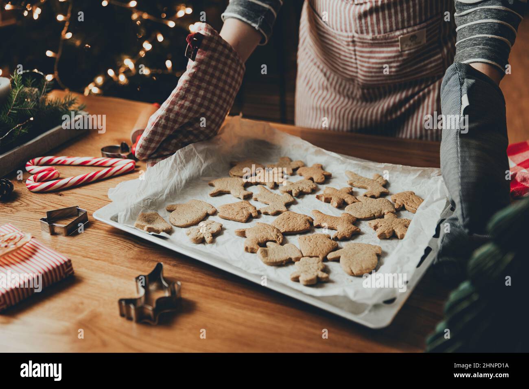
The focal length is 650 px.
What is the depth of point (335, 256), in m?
0.751
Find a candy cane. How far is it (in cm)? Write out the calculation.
Position in the image: (87, 178)
Endpoints: (28, 178), (135, 164)
Size in pixels = √((135 − 28)² + (178 − 164)²) = 108 px
Real size ≈ 15.7 cm
Distance = focal length × real size / size in pixels = 650 × 15.7 / 108 = 94.5 cm
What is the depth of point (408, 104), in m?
1.064
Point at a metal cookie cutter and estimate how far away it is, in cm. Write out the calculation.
Position in the image: (145, 300)
Endpoints: (127, 318), (178, 281)
Size in pixels = √((178 − 127)² + (318 − 281)²) = 63 px
Real size ≈ 6.6 cm
Distance = focal length × real size / size in pixels = 650 × 6.6 / 63 = 68.1 cm
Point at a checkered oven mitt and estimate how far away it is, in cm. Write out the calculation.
Position in the image: (195, 98)
Endpoints: (150, 165), (227, 43)
Size in pixels = √((227 − 150)² + (165 − 43)²) = 144 px
Real size ≈ 21.2 cm
Distance = focal length × real size / size in pixels = 650 × 21.2 / 144 = 95.7 cm
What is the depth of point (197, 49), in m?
0.933
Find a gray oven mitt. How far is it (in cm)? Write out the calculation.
Position in the image: (470, 166)
Endpoints: (462, 279), (478, 71)
Size in pixels = √((478 − 462)² + (279 − 71)²) = 209 px
Real size ≈ 22.5 cm
Distance = focal length × real size / size in pixels = 650 × 22.5 / 209 = 70.0 cm
